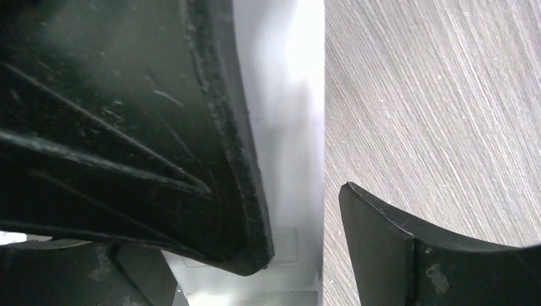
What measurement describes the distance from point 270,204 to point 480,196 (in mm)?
289

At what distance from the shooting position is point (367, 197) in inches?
4.47

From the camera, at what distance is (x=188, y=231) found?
0.073 meters

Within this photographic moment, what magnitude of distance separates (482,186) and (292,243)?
0.272 m

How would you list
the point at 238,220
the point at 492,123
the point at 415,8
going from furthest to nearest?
the point at 492,123
the point at 415,8
the point at 238,220

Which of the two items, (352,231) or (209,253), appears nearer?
(209,253)

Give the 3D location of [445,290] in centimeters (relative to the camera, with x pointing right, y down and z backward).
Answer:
(3.7, 2.9, -6.0)

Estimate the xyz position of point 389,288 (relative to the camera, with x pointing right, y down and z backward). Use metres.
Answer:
(0.036, 0.041, -0.086)

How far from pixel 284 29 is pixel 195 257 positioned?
0.200 ft

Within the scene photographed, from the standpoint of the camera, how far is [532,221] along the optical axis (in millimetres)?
284

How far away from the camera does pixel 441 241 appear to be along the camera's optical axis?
68mm

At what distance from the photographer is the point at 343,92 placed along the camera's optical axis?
0.816 feet

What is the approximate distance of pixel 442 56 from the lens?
24.2 cm

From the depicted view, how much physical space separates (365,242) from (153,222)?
0.075m

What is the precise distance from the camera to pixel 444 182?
0.272 metres

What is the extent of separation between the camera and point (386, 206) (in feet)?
0.342

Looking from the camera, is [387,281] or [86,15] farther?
[387,281]

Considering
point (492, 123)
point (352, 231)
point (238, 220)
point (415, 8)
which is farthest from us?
point (492, 123)

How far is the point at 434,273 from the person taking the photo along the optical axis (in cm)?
6.2

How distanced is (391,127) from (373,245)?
0.183 m

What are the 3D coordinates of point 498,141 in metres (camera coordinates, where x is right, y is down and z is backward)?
(0.212, -0.011, -0.263)

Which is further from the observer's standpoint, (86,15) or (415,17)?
(415,17)
